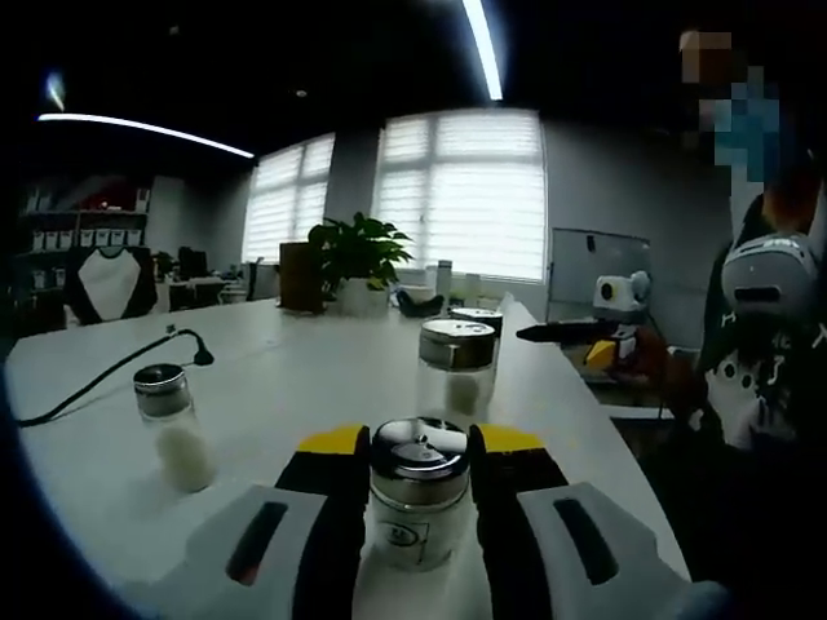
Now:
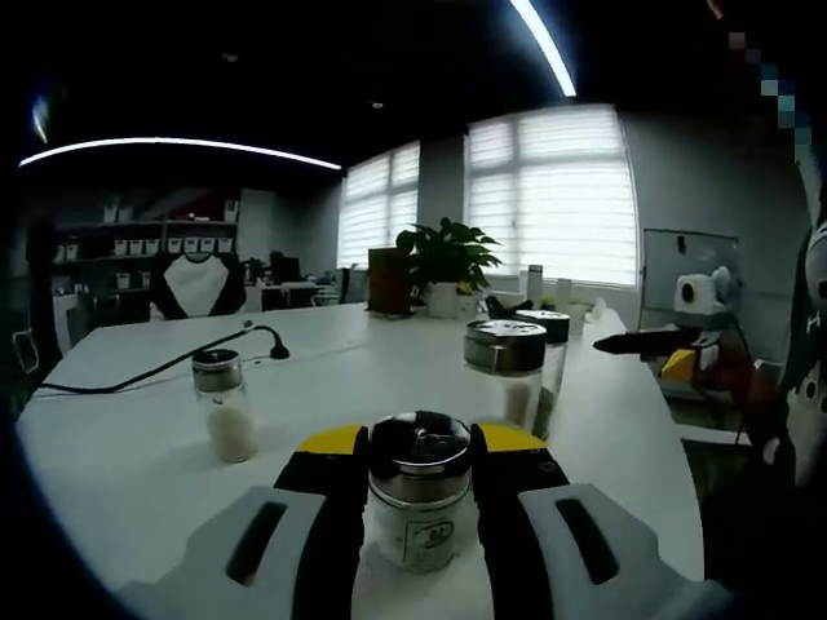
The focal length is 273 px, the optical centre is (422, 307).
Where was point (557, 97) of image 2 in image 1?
[483, 99]
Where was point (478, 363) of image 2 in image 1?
[435, 361]
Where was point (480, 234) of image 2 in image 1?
[392, 229]
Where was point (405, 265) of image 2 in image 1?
[317, 260]
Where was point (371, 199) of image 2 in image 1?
[280, 190]
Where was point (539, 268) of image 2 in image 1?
[448, 263]
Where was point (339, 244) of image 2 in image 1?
[245, 237]
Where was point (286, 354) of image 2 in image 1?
[210, 359]
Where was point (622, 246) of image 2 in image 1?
[531, 243]
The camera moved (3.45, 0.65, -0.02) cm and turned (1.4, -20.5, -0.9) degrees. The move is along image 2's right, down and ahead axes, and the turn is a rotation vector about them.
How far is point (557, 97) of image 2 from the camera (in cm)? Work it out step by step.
Same point in image 1: (483, 99)
Lens distortion: too large to triangulate
Estimated depth ≈ 190.1 cm
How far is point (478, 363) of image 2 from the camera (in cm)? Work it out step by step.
Same point in image 1: (435, 361)
Lens distortion: small
Without the rotation = (435, 361) rotated by (-1.4, 20.5, 0.9) degrees = (538, 374)
Parallax in x = 538 - 478 = 60 px
Pixels from centre = 538 - 422 = 116 px
Depth = (focal length × move right - pixels from centre × move ahead) / parallax = (273 × 3.45 - 116 × (-0.02)) / 60 = (941.85 - (-2.32)) / 60 = 944.17 / 60 = 15.7 cm
